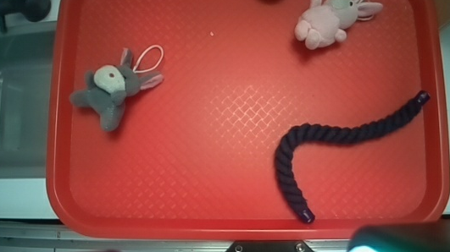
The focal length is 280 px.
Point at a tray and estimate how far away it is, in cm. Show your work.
Position in the image: (202, 191)
Edges: (51, 100), (444, 100)
Apparent span = 444 - 51 = 393 px
True span ≈ 40.9 cm
Depth = focal length · true span / apparent span = 280 · 40.9 / 393 = 29.1 cm
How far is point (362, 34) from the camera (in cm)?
30.0
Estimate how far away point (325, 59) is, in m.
0.298
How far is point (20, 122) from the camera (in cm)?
29.1
